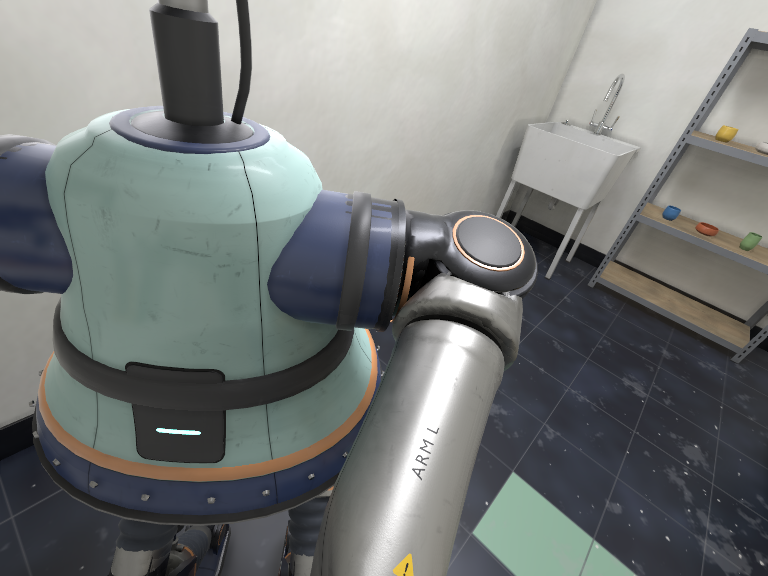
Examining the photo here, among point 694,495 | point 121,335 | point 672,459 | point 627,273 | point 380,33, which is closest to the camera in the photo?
point 121,335

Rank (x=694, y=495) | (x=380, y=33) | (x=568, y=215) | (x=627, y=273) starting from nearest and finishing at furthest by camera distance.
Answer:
(x=380, y=33) → (x=694, y=495) → (x=627, y=273) → (x=568, y=215)

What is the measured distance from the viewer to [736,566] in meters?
1.240

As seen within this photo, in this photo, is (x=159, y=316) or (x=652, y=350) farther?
(x=652, y=350)

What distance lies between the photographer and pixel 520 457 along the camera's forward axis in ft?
4.646

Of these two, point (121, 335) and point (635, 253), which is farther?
point (635, 253)

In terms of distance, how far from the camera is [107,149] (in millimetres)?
226

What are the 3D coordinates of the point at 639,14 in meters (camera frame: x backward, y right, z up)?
(-2.240, 1.529, 1.636)

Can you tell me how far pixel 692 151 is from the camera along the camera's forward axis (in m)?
2.284

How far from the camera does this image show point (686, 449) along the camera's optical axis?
5.246ft

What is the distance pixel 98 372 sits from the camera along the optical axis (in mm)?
289

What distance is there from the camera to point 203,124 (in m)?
0.254

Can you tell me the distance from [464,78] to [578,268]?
1706 millimetres

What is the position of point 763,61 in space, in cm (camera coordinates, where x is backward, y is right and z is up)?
(-197.9, 200.6, 119.7)

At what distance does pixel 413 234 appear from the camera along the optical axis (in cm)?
29.0

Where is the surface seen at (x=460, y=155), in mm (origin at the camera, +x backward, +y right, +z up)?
(-2112, 432, 748)

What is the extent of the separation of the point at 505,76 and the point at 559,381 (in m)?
1.619

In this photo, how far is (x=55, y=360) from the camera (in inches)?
14.17

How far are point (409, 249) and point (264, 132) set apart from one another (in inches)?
5.56

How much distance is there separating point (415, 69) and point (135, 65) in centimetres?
102.0

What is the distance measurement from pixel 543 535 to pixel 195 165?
145.0 centimetres

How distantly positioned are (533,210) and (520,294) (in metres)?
3.037
